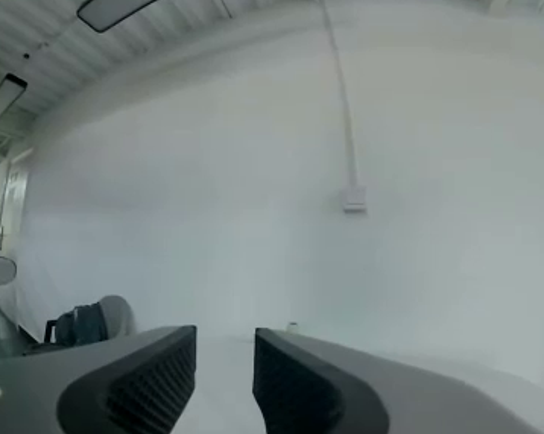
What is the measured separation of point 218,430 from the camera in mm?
848

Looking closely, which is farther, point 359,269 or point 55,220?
point 55,220

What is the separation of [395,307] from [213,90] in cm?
129.9

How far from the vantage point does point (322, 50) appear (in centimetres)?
99.4

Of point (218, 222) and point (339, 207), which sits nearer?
point (339, 207)

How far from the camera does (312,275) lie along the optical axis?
0.88 meters

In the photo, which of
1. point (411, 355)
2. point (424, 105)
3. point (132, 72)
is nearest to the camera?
point (411, 355)

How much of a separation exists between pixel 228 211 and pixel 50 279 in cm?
166.6

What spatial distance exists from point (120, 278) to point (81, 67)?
1.83 meters

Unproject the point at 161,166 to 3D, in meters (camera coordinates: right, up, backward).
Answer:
(-0.584, 0.280, -1.116)

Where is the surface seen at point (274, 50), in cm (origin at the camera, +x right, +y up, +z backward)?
(4.4, 86.4, -105.5)

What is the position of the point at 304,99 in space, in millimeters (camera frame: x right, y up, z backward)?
(161, 527, -982)

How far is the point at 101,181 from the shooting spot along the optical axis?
1.23m

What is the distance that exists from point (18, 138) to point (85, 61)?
186.1 centimetres

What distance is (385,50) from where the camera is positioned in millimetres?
924

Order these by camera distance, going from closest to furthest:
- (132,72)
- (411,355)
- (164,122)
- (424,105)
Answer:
(411,355), (424,105), (164,122), (132,72)

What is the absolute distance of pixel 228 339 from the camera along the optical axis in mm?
907

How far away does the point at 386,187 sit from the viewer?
0.86 metres

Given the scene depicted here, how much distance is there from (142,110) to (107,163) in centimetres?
42.6

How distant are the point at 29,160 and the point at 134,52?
181.0 cm

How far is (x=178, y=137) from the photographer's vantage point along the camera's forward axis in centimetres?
111.3

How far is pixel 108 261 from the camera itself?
3.688 ft

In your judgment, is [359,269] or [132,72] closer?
[359,269]
